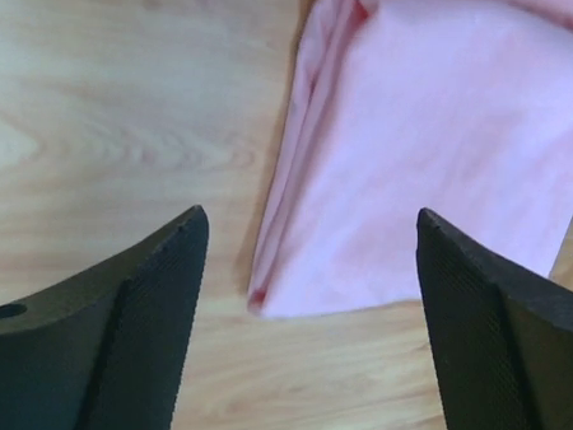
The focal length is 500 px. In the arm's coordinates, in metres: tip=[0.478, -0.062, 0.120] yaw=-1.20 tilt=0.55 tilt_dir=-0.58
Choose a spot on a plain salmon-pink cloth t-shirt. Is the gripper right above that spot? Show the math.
Plain salmon-pink cloth t-shirt: pixel (462, 82)
Spot straight below the gripper: (207, 85)
Gap right in the picture ≈ 0.137 m
Gap up in the picture ≈ -0.015 m
Picture right, in the arm's axes = (cos(yaw), sin(yaw)) = (cos(-1.20), sin(-1.20)) = (0.362, -0.932)
Picture up, in the arm's axes = (-sin(yaw), cos(yaw)) = (0.932, 0.362)
Move = gap right * picture right + gap up * picture up = 0.137 * (0.362, -0.932) + (-0.015) * (0.932, 0.362) = (0.036, -0.133) m
Goal = tip + move = (0.478, -0.062) + (0.036, -0.133) = (0.514, -0.195) m
Length of the move = sqrt(0.036^2 + (-0.133)^2) = 0.138 m
Lined up (within 0.02 m)? 0.138 >= 0.02, so no
